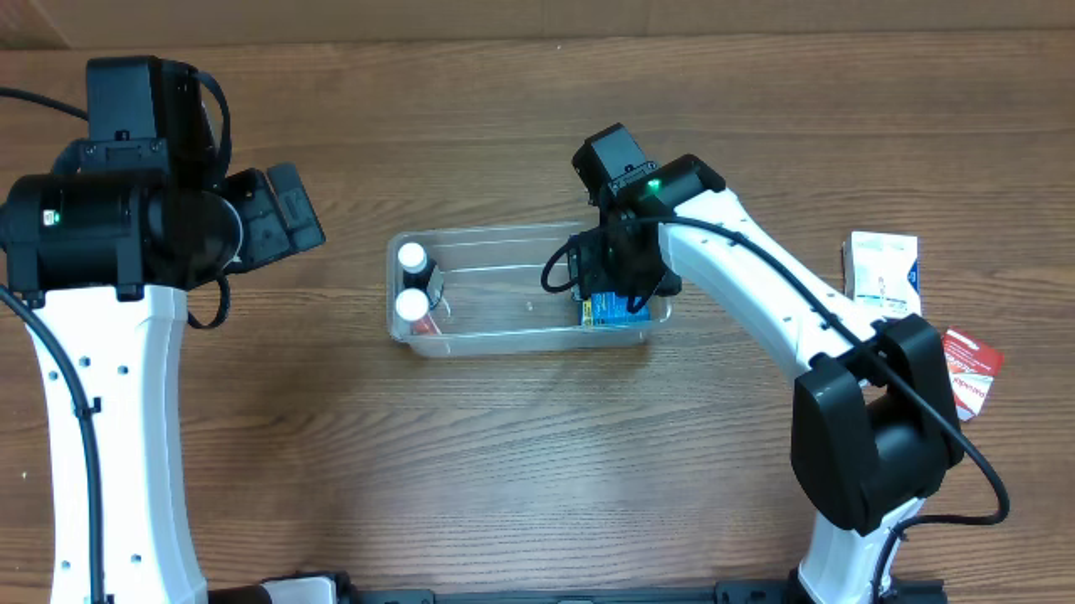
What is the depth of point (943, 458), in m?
0.492
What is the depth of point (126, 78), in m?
0.432
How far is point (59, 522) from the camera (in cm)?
37.1
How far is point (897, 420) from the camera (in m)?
0.498
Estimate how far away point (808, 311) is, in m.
0.500
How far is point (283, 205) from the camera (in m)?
0.583
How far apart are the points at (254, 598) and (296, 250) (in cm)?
25.2
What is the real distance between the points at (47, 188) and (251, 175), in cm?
18.5
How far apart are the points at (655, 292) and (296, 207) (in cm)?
37.3
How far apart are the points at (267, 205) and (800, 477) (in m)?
0.427
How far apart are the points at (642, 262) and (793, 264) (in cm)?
19.0
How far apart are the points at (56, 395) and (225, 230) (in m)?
0.166
